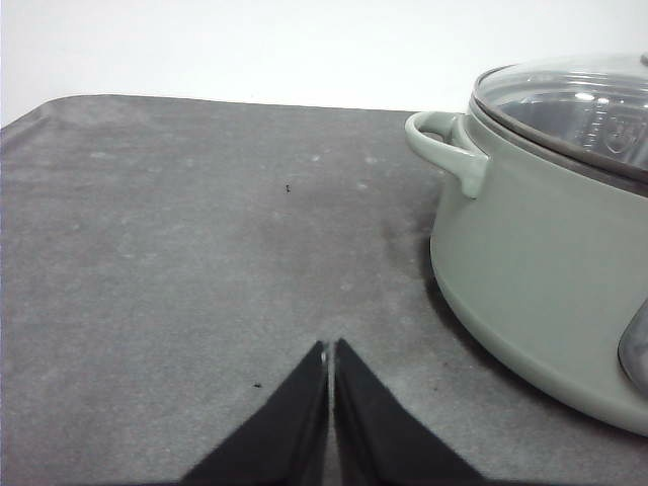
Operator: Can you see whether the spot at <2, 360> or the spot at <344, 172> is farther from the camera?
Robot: spot at <344, 172>
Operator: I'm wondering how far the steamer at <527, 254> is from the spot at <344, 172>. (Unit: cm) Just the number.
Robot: 31.5
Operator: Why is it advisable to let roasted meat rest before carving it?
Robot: Resting allows the meat to retain more of its juices when it is carved.
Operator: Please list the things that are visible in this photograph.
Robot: The photograph shows a pale green cooking pot with a clear lid, a dark grey surface, a white background, and the dark tips of a gripper.
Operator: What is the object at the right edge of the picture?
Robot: It is a pale grey-green cooking pot, resembling a slow cooker, with a side handle and a transparent lid.
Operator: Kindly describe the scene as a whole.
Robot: A rounded, pale green cooking vessel with a transparent lid stands on a dark grey surface and is partly cut off by the right edge of the frame. The rest of the surface is largely empty apart from a few tiny dark specks, and the background is plain white. The dark, pointed tips of a gripper extend into view from the bottom.
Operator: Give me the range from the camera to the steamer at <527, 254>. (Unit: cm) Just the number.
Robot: 22.3
